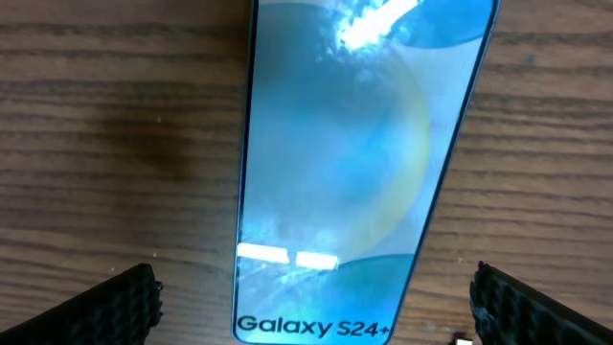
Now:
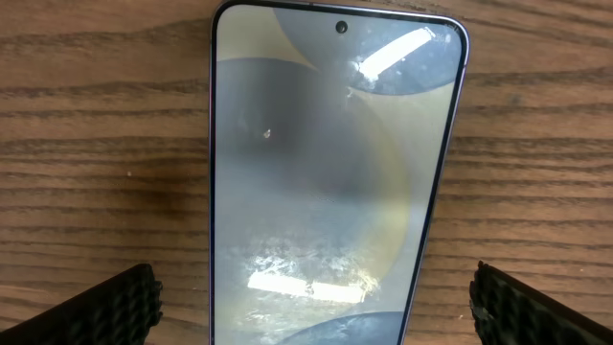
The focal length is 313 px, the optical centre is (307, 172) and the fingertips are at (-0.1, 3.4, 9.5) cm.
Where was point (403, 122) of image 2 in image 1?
[431, 75]
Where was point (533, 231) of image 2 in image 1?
[530, 183]
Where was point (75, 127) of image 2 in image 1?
[103, 69]
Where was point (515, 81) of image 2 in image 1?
[532, 41]
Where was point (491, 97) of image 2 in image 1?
[510, 55]
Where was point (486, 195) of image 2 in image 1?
[494, 149]
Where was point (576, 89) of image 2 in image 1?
[584, 51]
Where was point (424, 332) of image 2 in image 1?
[427, 274]
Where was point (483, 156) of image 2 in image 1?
[496, 112]
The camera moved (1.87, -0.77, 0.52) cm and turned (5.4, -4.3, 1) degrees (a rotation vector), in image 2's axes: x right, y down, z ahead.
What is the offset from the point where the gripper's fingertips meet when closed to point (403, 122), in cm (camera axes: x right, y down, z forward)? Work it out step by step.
In image 1: (431, 75)
Lens distortion: small
Corrected for the turn = (431, 75) rotated by (-5.4, 4.3, -1) degrees = (454, 102)
Parallax in x = 454 − 403 = 51 px
Pixels from centre = 454 − 307 = 147 px
Depth = (focal length × move right − pixels from centre × move ahead) / parallax = (313 × 1.87 − 147 × 0.52) / 51 = (585.31 − 76.44) / 51 = 508.87 / 51 = 10.0 cm
Right of the camera = (x − centre x) × depth / focal length = (403 − 307) × 10.0 / 313 = 3.1 cm
Down from the camera = (y − centre y) × depth / focal length = (122 − 172) × 10.0 / 313 = -1.6 cm
From the fingertips = (right, down, depth) − fingertips = (3.1, -1.6, 10.0) − (-0.1, 3.4, 9.5) = (3.2, -5.0, 0.5) cm
Is that point where the fingertips would close? no
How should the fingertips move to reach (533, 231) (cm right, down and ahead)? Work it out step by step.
In image 1: (530, 183)
Lens distortion: small
Corrected for the turn = (530, 183) rotated by (-5.4, 4.3, -1) degrees = (570, 210)
Parallax in x = 570 − 533 = 37 px
Pixels from centre = 570 − 307 = 263 px
Depth = (focal length × move right − pixels from centre × move ahead) / parallax = (313 × 1.87 − 263 × 0.52) / 37 = (585.31 − 136.76) / 37 = 448.55 / 37 = 12.1 cm
Right of the camera ≈ 8.9 cm
Down from the camera ≈ 2.3 cm
From the fingertips = (right, down, depth) − fingertips = (8.9, 2.3, 12.1) − (-0.1, 3.4, 9.5) = (9.0, -1.1, 2.6) cm
Is that point where the fingertips would close? no
